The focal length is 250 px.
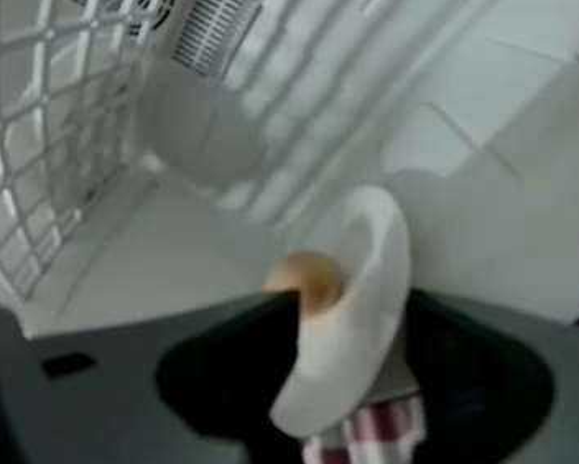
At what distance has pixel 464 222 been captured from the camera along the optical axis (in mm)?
95

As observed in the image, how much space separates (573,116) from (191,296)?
283 mm

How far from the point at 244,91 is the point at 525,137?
0.21 m

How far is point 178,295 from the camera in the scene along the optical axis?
0.728ft

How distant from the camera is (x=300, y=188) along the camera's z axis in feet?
0.89

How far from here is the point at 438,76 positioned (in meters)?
0.14

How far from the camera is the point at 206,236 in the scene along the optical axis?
0.875 feet

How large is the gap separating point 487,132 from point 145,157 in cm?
32.0

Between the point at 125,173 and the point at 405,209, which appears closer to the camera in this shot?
the point at 405,209

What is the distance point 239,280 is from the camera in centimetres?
25.8

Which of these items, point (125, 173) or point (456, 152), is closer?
point (456, 152)

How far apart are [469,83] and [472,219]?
0.09 metres

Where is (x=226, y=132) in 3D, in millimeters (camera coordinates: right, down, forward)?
(-66, -96, 234)

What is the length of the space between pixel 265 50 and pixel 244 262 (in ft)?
0.68

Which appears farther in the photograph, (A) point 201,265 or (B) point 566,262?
(A) point 201,265

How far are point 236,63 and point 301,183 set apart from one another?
137 mm

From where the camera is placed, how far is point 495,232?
80mm

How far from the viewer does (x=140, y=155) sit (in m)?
0.27

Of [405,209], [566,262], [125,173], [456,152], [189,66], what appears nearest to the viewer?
[566,262]

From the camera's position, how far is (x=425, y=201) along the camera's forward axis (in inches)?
4.80

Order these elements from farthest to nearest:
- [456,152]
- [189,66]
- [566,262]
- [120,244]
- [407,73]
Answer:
1. [120,244]
2. [189,66]
3. [407,73]
4. [456,152]
5. [566,262]

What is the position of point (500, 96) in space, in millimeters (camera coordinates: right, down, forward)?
(108, -67, 85)

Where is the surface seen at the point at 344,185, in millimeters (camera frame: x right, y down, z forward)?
(49, -42, 218)
